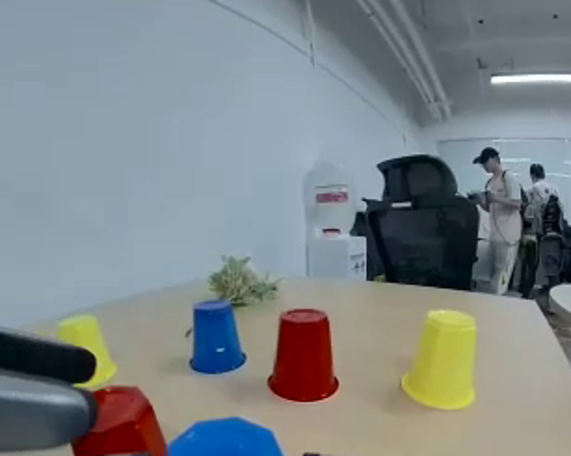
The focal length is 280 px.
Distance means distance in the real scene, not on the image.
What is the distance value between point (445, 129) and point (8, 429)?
20.009 feet

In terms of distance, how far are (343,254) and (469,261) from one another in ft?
2.712

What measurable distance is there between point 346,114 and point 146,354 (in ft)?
8.560

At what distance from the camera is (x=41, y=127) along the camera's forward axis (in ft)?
2.271

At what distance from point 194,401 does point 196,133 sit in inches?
46.34

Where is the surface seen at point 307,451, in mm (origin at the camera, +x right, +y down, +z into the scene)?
(24, 160, 164)

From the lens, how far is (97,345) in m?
0.265

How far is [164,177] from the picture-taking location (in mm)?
1051

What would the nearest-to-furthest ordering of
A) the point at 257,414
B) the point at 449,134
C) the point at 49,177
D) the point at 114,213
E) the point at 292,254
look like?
the point at 257,414 → the point at 49,177 → the point at 114,213 → the point at 292,254 → the point at 449,134

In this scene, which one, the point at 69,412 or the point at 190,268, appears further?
the point at 190,268

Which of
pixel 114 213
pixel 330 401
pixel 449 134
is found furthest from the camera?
pixel 449 134

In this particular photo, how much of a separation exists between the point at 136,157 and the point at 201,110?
0.414m

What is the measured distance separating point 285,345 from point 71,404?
199 millimetres

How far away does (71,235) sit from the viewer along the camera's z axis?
2.402ft

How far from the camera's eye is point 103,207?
836mm

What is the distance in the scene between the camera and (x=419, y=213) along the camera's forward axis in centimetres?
107.4

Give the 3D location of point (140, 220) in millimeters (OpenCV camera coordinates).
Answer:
(-517, -48, 945)

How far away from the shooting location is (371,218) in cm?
130.1

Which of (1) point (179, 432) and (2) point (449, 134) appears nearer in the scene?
(1) point (179, 432)

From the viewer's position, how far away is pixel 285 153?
1735mm

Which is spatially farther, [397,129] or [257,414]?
[397,129]

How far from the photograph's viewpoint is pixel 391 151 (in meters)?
3.608

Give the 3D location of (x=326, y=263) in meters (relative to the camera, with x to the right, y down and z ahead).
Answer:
(0.259, 0.214, 1.783)
